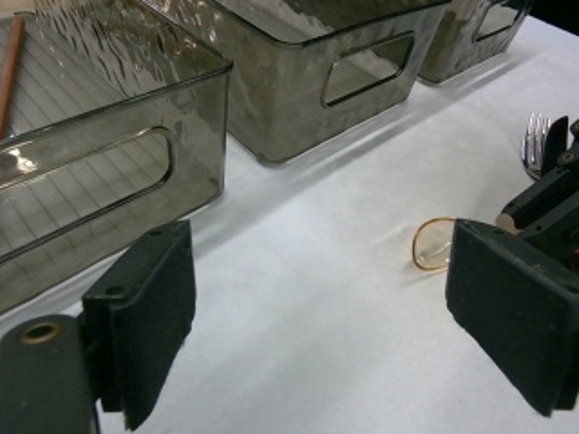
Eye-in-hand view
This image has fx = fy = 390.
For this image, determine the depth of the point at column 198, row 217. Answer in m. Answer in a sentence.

The point at column 198, row 217 has a depth from the camera of 0.205 m.

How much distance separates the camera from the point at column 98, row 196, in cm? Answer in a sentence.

From where the picture was taken, the point at column 98, row 196 is about 20.0 cm away.

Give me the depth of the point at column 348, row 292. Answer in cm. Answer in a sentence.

In this image, the depth of the point at column 348, row 292 is roughly 18.7 cm.

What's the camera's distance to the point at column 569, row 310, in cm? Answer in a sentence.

The z-distance from the camera to the point at column 569, row 310 is 6.5 cm.

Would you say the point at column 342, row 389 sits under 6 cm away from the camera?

no

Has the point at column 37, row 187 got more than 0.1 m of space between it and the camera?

yes

